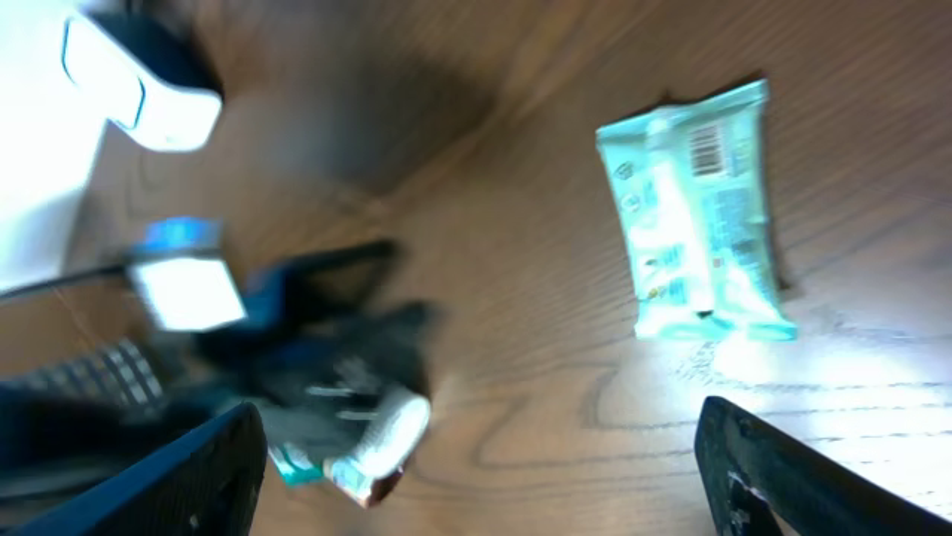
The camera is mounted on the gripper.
In the image from the wrist camera, what shift lines the gripper up on the mint-green packet at x=679, y=151 (cm)? Round it.
Answer:
11 centimetres to the right, then 2 centimetres up
Please report the distance between the fingertips and the barcode at x=705, y=134. In cm, please. Round it.
Answer:
~23 centimetres
tcp to the mint-green packet at x=679, y=151 along the approach axis, how far
In cm, please. Round it.
Answer:
~19 centimetres
